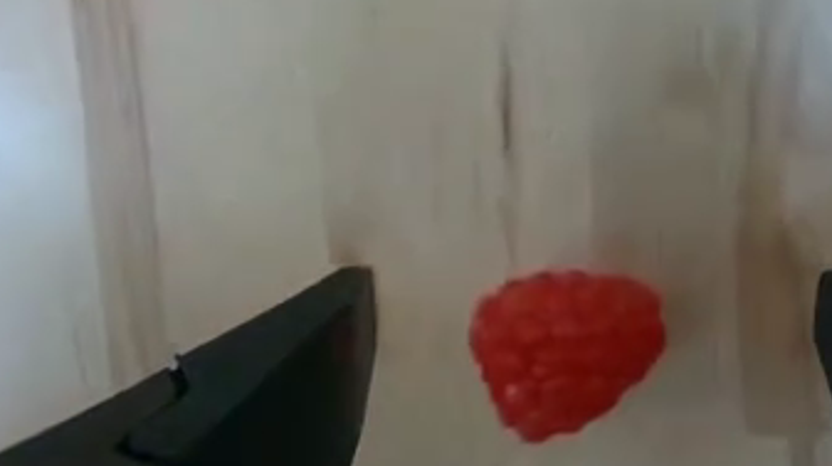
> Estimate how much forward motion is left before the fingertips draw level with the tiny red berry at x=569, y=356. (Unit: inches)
0.3 inches.
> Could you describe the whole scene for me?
A single red raspberry sits on a pale, wood-grained surface. A black gripper jaw reaches in from the lower left, and a bit of another black part shows at the right edge. The picture is slightly blurry.
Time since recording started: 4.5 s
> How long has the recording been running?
4.5 seconds
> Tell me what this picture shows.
It shows a close-up of a red raspberry on a light wooden surface, with black gripper jaws at the edges of the view.
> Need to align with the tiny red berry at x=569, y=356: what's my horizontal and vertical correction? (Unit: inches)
Left 0.1 inches / down 0.5 inches.
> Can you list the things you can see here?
A red raspberry, a pale wooden surface and black gripper jaws.
